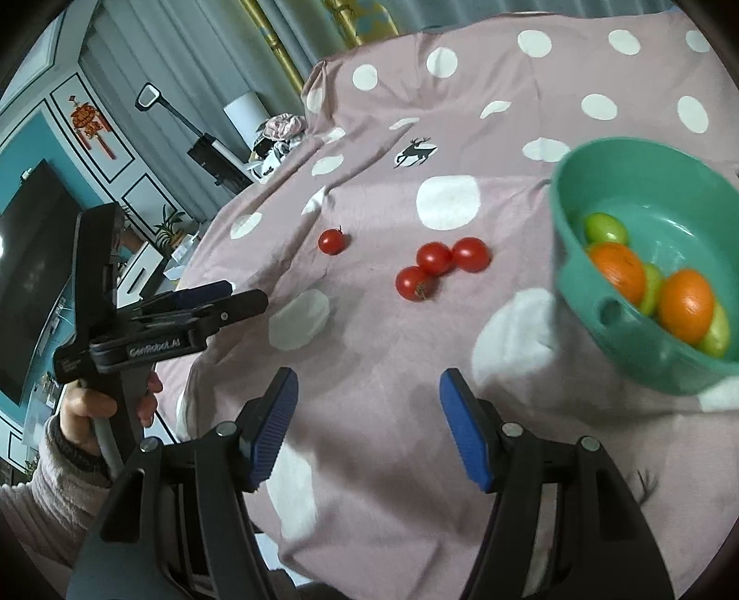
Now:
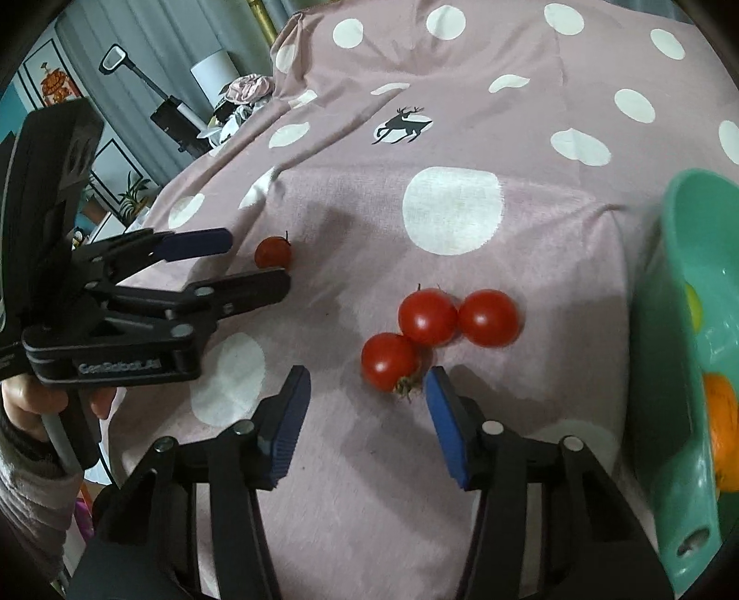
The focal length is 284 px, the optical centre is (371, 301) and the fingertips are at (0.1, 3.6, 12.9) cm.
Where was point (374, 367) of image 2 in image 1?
[403, 283]
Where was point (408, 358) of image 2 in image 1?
[422, 276]
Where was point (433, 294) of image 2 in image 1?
[436, 243]
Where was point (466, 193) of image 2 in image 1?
[455, 190]
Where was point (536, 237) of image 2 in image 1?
[501, 209]
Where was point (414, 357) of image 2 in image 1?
[426, 276]
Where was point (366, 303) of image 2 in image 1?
[395, 261]
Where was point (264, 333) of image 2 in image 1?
[329, 287]
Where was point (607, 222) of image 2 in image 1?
[545, 192]
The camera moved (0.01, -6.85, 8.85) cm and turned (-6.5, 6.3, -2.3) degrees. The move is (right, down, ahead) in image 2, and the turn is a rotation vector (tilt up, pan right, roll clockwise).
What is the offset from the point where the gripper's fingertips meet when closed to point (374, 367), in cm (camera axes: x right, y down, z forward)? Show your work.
In image 1: (403, 283)
Lens distortion: small
Without the rotation = (403, 283) rotated by (6.5, -6.3, 2.3) degrees = (373, 251)
Disparity in y = 251 − 367 = -116 px
Pixels from centre = 251 − 301 = -50 px
Depth = (focal length × move down − pixels from centre × move ahead) ÷ disparity = (284 × (-6.85) − (-50) × 8.85) ÷ (-116) = (-1945.4 − (-442.5)) ÷ (-116) = -1502.9 ÷ (-116) = 13.0 cm
Right of the camera = (x − centre x) × depth ÷ focal length = (374 − 371) × 13.0 ÷ 284 = 0.1 cm
Down from the camera = (y − centre y) × depth ÷ focal length = (367 − 301) × 13.0 ÷ 284 = 3.0 cm
From the fingertips = (right, down, depth) − fingertips = (0.1, 3.0, 13.0) − (0.1, 3.6, 12.9) = (0.0, -0.6, 0.1) cm
Would the fingertips close on that exact spot? yes
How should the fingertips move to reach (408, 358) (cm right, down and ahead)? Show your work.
In image 1: (422, 276)
Lens distortion: small
Without the rotation = (422, 276) rotated by (6.5, -6.3, 2.3) degrees = (392, 245)
Disparity in y = 245 − 358 = -113 px
Pixels from centre = 245 − 301 = -56 px
Depth = (focal length × move down − pixels from centre × move ahead) ÷ disparity = (284 × (-6.85) − (-56) × 8.85) ÷ (-113) = (-1945.4 − (-495.6)) ÷ (-113) = -1449.8 ÷ (-113) = 12.8 cm
Right of the camera = (x − centre x) × depth ÷ focal length = (408 − 371) × 12.8 ÷ 284 = 1.7 cm
Down from the camera = (y − centre y) × depth ÷ focal length = (358 − 301) × 12.8 ÷ 284 = 2.6 cm
From the fingertips = (right, down, depth) − fingertips = (1.7, 2.6, 12.8) − (0.1, 3.6, 12.9) = (1.6, -1.0, -0.1) cm
Would the fingertips close on that exact spot? maybe
